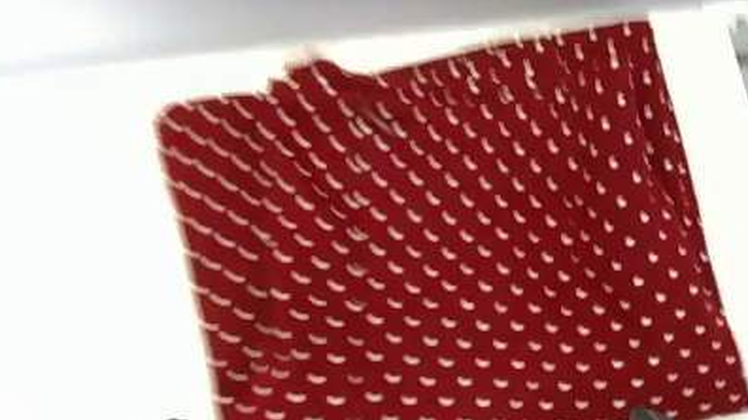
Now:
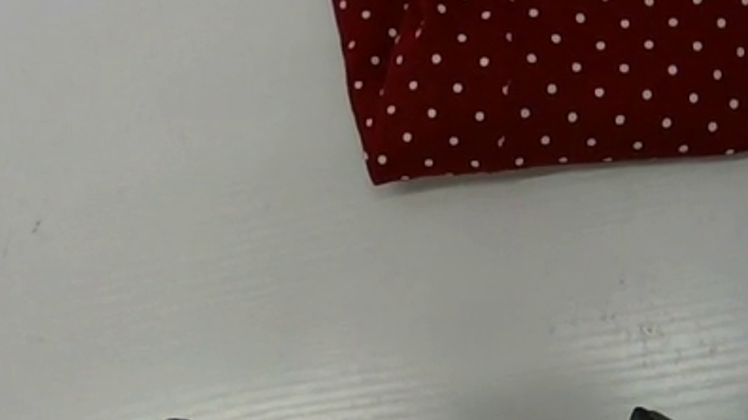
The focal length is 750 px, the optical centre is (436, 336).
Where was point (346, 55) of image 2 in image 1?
[214, 370]
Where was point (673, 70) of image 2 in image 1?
[482, 401]
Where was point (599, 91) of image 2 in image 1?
[426, 416]
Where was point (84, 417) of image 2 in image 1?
out of view
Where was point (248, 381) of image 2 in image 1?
out of view
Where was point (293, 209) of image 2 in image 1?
out of view
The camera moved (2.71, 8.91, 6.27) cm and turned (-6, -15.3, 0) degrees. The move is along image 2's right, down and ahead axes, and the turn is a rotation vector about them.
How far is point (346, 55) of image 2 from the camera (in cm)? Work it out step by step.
Same point in image 1: (214, 370)
Lens distortion: small
Corrected for the turn = (214, 370) rotated by (6, 15.3, 0) degrees = (421, 291)
Parallax in y = 291 - 55 = 236 px
Pixels from centre = 291 - 336 = -45 px
Depth = (focal length × move down - pixels from centre × move ahead) / parallax = (750 × 8.91 - (-45) × 6.27) / 236 = (6682.5 - (-282.15)) / 236 = 6964.65 / 236 = 29.5 cm
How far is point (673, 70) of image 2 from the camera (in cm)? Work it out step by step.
Same point in image 1: (482, 401)
Lens distortion: small
Corrected for the turn = (482, 401) rotated by (6, 15.3, 0) degrees = (691, 323)
Parallax in y = 323 - 70 = 253 px
Pixels from centre = 323 - 336 = -13 px
Depth = (focal length × move down - pixels from centre × move ahead) / parallax = (750 × 8.91 - (-13) × 6.27) / 253 = (6682.5 - (-81.51)) / 253 = 6764.01 / 253 = 26.7 cm
